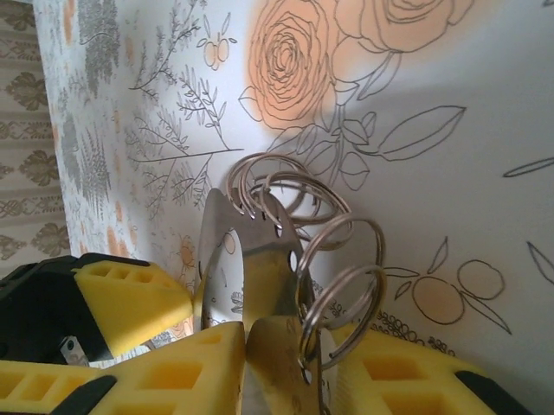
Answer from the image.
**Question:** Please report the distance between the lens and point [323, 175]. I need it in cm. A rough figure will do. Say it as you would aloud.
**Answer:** ten centimetres

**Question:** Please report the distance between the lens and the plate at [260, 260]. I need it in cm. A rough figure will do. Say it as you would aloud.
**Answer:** ten centimetres

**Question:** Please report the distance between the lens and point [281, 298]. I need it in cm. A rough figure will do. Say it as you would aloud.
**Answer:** nine centimetres

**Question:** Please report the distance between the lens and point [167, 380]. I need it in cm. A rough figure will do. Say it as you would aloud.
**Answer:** seven centimetres

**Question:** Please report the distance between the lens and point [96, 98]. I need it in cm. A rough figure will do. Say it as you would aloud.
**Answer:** twenty-nine centimetres

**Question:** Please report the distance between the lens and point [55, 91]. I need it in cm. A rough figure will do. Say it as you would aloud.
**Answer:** forty-eight centimetres

